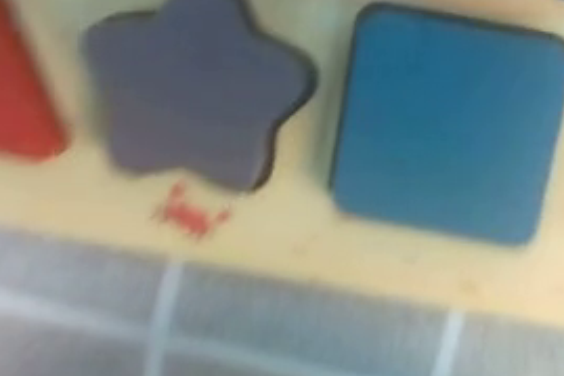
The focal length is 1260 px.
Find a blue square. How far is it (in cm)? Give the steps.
Pixel: (453, 99)
Endpoints: (430, 230), (469, 20)
Apparent size = √((469 − 430)² + (230 − 20)²) = 214 px
Real size ≈ 3.3 cm
Distance from the camera = focal length × real size / apparent size = 1260 × 3.3 / 214 = 19.4 cm
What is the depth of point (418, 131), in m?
0.194
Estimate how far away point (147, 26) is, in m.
0.192
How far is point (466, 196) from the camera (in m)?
0.196
